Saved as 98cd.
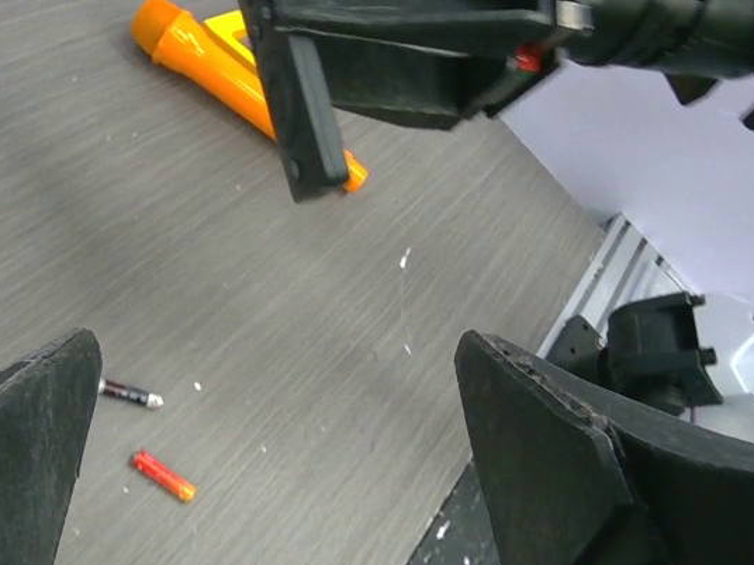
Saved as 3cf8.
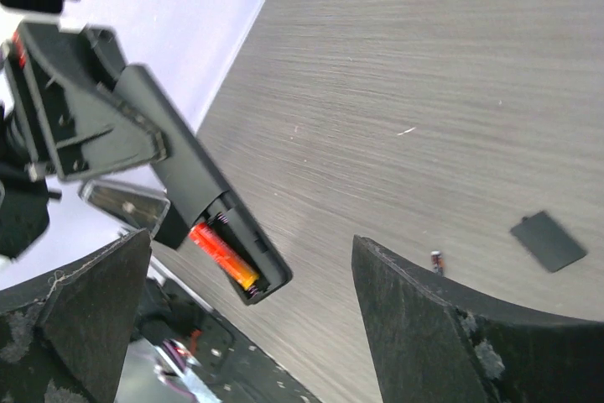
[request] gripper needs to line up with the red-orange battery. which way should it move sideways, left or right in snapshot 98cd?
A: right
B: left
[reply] B
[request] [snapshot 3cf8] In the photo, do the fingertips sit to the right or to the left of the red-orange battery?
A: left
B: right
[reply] B
